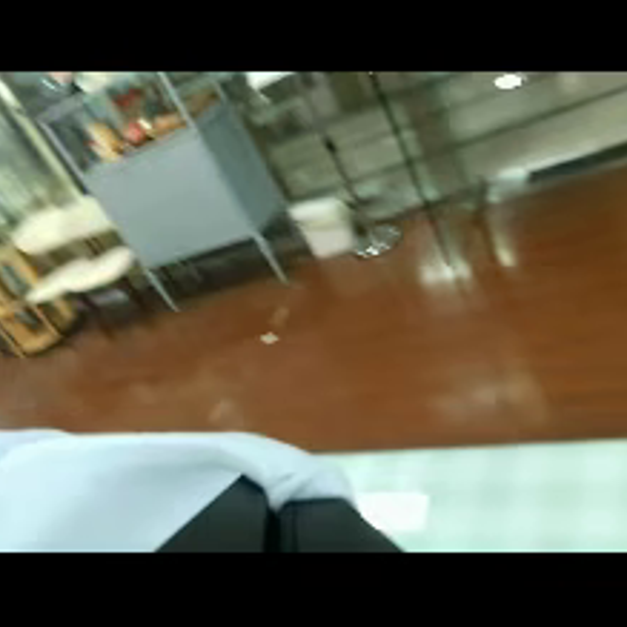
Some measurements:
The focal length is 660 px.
**Question:** For my depth test, please say which of the spot at pixel <382, 413> and the spot at pixel <259, 135> is the farther object.
**Answer:** spot at pixel <259, 135>

**Question:** How far does the spot at pixel <273, 170> sit from the spot at pixel <416, 113> (m)? Roughly is fine. Leave out the unit.
**Answer:** 0.9

**Question:** Is the spot at pixel <370, 419> located more distant from the camera compared to the spot at pixel <416, 113>?
**Answer:** No

**Question:** Which lies at the greater depth: the spot at pixel <273, 170> or the spot at pixel <362, 287>?
**Answer:** spot at pixel <273, 170>

**Question:** Checking: how far is the spot at pixel <324, 115> from my camera right now (m)? Roughly is fine. Leave out the unit.
**Answer:** 3.7

